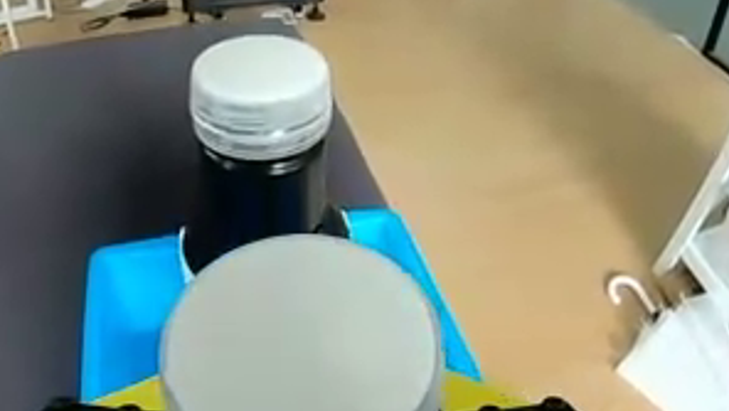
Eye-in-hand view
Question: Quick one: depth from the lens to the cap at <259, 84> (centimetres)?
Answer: It's roughly 13.5 centimetres from the lens.

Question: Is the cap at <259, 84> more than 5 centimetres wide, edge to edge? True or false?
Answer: False

